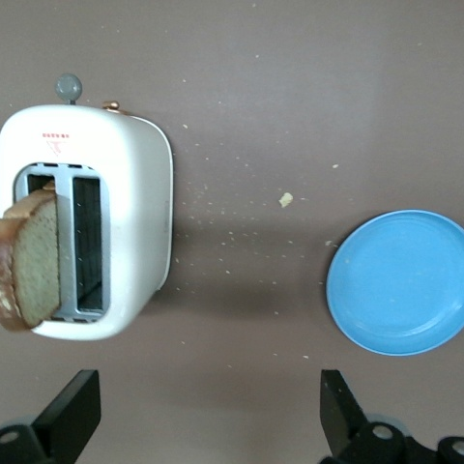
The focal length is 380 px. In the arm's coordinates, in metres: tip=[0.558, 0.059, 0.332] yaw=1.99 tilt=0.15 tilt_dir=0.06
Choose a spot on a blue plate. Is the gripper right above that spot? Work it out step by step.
Blue plate: pixel (404, 280)
Spot straight below the gripper: (241, 223)
Offset right in the image ≈ 0.217 m
Offset up in the image ≈ -0.079 m
Image right, in the arm's axes = (cos(yaw), sin(yaw)) = (cos(1.99), sin(1.99)) = (-0.407, 0.913)
Image up, in the arm's axes = (-sin(yaw), cos(yaw)) = (-0.913, -0.407)
Move = offset right * image right + offset up * image up = 0.217 * (-0.407, 0.913) + (-0.079) * (-0.913, -0.407) = (-0.016, 0.230) m
Goal = tip + move = (0.558, 0.059) + (-0.016, 0.230) = (0.542, 0.289) m
Distance to move = sqrt((-0.016)^2 + 0.230^2) = 0.231 m
Lined up (within 0.02 m)? 0.231 >= 0.02, so no
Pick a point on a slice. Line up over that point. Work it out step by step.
Slice: pixel (22, 277)
Spot straight below the gripper: (241, 223)
Offset right in the image ≈ -0.161 m
Offset up in the image ≈ 0.005 m (measured parallel to the ground, though from here the point appears below the landing spot)
Image right, in the arm's axes = (cos(yaw), sin(yaw)) = (cos(1.99), sin(1.99)) = (-0.407, 0.913)
Image up, in the arm's axes = (-sin(yaw), cos(yaw)) = (-0.913, -0.407)
Move = offset right * image right + offset up * image up = -0.161 * (-0.407, 0.913) + 0.005 * (-0.913, -0.407) = (0.061, -0.149) m
Goal = tip + move = (0.558, 0.059) + (0.061, -0.149) = (0.619, -0.090) m
Distance to move = sqrt(0.061^2 + (-0.149)^2) = 0.161 m
Lined up to begin with (within 0.02 m)? 0.161 >= 0.02, so no
